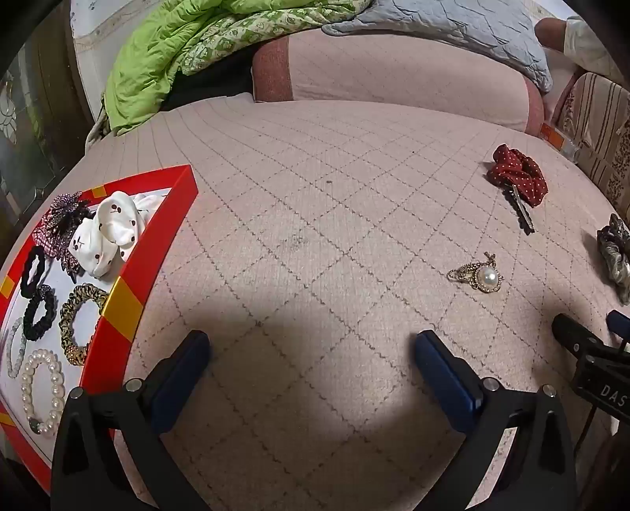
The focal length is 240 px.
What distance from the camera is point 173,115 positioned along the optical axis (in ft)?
1.35

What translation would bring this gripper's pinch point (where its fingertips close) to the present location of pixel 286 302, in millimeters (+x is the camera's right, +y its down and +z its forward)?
(-14, -14, -2)

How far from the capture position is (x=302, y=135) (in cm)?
27.4

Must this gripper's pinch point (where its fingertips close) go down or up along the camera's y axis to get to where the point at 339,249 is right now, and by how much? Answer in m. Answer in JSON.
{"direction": "up", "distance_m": 0.044}

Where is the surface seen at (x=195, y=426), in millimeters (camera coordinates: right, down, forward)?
(-54, 75, 83)

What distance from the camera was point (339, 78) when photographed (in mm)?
412

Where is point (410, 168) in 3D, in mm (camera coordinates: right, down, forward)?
(98, -95, 216)

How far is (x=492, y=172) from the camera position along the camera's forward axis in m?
0.20

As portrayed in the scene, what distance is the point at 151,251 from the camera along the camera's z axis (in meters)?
0.13

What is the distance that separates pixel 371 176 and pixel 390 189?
2.4 centimetres

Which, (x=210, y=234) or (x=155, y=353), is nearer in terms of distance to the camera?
(x=155, y=353)

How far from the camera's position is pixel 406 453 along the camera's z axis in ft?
0.24

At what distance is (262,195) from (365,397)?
0.17 meters

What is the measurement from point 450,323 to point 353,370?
0.06m

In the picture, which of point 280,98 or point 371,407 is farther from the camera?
point 280,98

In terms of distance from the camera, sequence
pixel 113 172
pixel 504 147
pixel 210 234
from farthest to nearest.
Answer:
pixel 113 172 → pixel 504 147 → pixel 210 234

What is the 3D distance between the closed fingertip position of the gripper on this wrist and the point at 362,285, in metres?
0.04

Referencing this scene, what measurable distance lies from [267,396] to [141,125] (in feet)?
2.15

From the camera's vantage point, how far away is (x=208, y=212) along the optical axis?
182mm

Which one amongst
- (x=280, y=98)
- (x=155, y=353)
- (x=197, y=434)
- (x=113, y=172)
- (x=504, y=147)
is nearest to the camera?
(x=197, y=434)

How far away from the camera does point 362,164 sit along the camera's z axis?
0.22 metres

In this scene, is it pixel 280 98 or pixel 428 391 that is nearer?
pixel 428 391

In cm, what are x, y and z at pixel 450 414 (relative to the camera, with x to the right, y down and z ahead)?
(5.0, 5.5, 6.5)

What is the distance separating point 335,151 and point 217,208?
138 mm

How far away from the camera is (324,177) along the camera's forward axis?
205 mm

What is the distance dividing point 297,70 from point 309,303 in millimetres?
526

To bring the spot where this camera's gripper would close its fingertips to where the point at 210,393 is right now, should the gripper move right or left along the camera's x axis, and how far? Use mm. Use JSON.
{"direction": "left", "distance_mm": 48}
